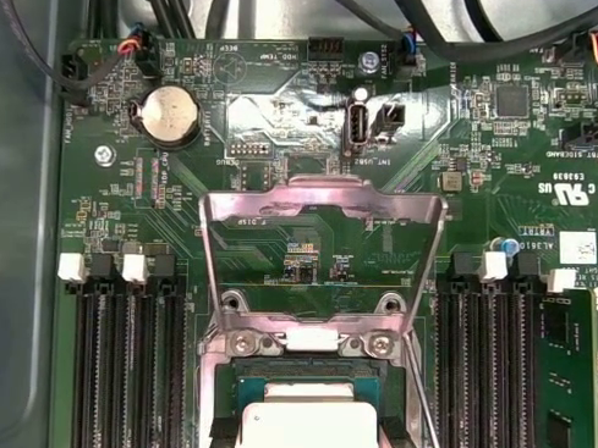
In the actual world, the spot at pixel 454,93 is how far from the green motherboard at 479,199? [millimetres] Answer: 40 millimetres
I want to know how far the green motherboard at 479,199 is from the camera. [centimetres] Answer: 17.5 centimetres
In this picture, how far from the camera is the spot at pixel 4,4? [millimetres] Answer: 136 millimetres
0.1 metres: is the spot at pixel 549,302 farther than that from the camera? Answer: yes
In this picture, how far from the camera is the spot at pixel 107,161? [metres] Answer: 0.171 metres
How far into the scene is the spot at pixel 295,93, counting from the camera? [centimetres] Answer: 17.6 centimetres
